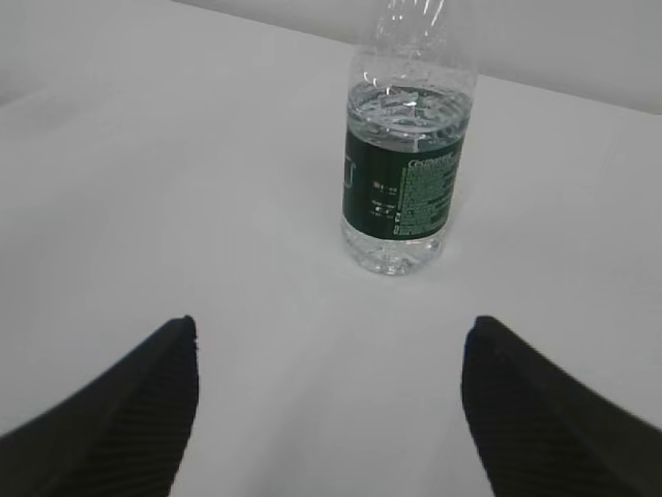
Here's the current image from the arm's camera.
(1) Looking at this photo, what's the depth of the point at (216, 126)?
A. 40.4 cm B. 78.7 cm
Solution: A.
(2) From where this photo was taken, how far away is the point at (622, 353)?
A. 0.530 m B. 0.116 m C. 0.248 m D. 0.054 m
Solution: C.
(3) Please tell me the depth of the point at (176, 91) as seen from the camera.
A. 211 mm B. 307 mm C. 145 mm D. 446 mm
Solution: D.
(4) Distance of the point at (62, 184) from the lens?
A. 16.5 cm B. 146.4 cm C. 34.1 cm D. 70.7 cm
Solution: C.
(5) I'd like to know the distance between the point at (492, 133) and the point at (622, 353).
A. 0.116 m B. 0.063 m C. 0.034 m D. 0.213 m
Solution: D.
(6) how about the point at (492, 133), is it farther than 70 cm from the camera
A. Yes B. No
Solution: B.
